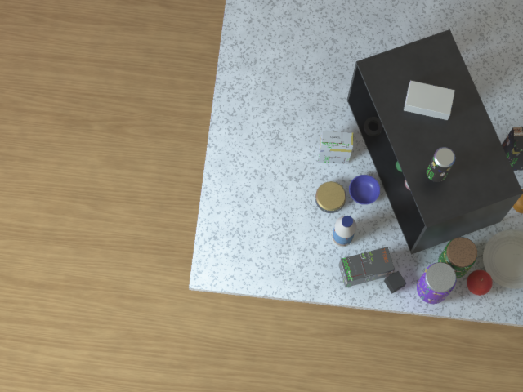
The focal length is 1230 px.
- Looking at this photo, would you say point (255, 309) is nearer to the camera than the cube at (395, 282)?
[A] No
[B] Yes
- [A]
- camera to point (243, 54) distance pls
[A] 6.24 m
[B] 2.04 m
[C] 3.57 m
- [C]
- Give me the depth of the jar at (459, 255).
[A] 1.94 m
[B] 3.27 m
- [B]
